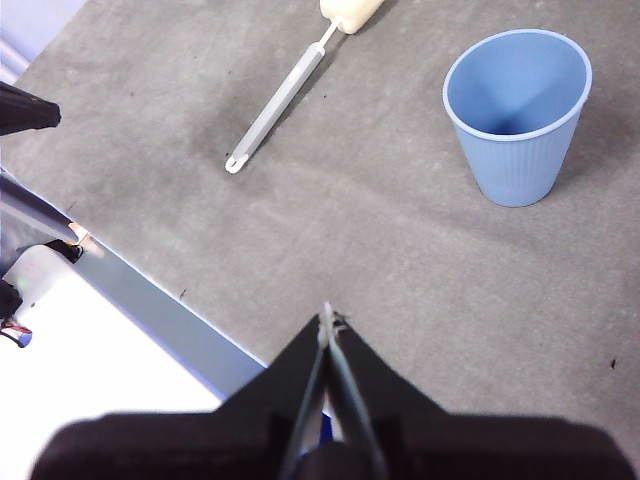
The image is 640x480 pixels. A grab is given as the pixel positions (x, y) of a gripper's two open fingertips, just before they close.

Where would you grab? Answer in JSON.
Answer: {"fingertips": [[442, 118], [593, 105]]}

